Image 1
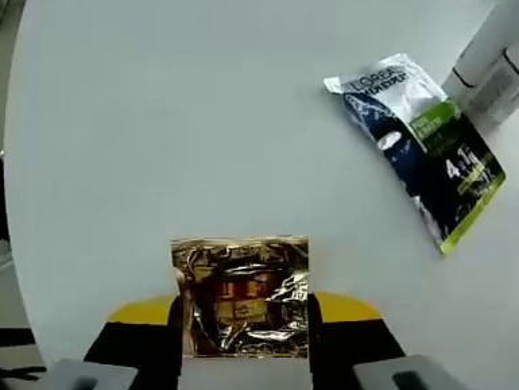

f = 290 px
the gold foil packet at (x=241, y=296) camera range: 10 centimetres
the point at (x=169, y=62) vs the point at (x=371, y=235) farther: The point at (x=169, y=62)
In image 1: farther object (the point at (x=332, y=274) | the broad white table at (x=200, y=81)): The broad white table at (x=200, y=81)
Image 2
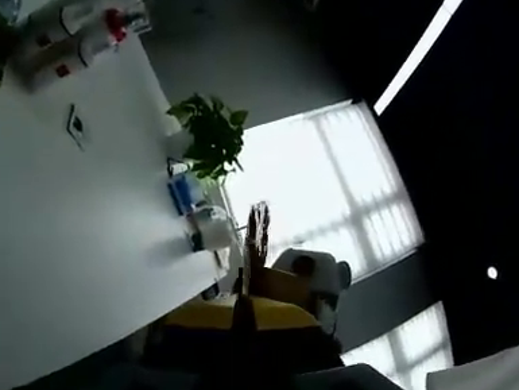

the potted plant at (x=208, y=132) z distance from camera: 113 centimetres
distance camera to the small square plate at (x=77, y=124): 35 centimetres
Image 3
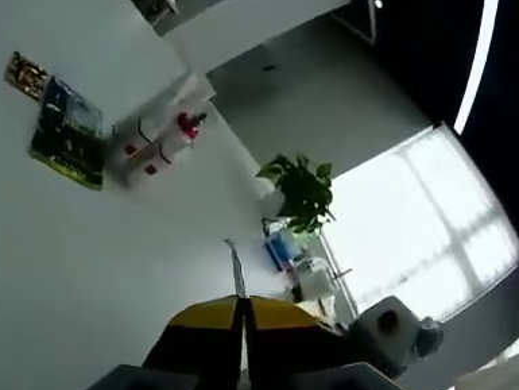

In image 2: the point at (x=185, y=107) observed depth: 114 centimetres
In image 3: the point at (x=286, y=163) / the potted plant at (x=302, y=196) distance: 17 centimetres
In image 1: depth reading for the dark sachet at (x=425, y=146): 18 centimetres
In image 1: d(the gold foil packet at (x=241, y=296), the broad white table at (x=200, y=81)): 15 centimetres
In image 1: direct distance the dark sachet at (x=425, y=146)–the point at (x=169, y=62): 20 centimetres
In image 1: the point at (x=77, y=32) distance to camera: 20 centimetres
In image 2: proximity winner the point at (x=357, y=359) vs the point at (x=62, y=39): The point at (x=62, y=39)
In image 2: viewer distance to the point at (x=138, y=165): 64 centimetres
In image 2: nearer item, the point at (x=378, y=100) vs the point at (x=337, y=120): The point at (x=378, y=100)
